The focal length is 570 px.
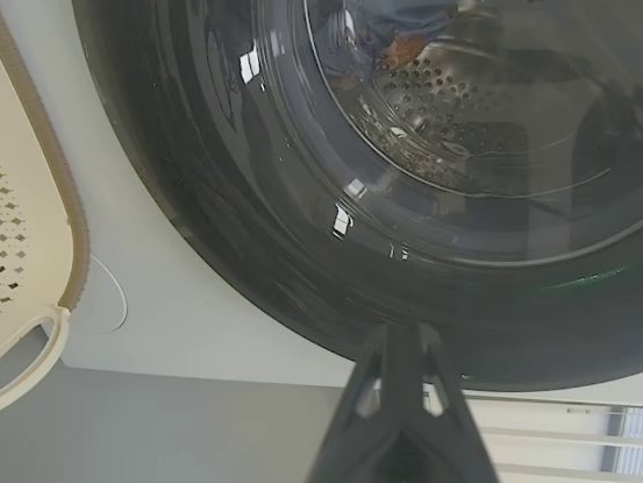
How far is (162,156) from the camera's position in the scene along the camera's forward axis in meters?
0.390

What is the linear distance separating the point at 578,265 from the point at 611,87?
0.120 m

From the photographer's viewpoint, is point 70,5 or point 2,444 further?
point 2,444

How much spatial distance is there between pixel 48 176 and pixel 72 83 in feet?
0.256

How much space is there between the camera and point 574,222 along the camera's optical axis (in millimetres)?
368

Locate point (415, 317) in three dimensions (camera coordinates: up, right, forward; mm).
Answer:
(-55, 68, 403)

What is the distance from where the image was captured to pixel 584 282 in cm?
36.8

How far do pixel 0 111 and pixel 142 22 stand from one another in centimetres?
15.5

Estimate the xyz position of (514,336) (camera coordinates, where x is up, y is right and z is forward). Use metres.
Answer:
(-0.069, 0.138, 0.391)

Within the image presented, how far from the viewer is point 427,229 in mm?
412

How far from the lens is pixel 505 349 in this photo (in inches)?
15.43

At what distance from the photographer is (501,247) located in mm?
391

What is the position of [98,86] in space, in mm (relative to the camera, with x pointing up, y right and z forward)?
(98, -139, 383)

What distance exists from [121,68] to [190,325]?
0.247 m

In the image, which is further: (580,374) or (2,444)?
(2,444)

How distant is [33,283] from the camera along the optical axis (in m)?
0.463

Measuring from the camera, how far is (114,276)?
1.718 ft

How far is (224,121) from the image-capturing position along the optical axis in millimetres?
377

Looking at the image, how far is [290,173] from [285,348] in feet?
0.606

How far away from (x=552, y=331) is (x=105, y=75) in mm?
338

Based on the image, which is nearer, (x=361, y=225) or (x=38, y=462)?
(x=361, y=225)
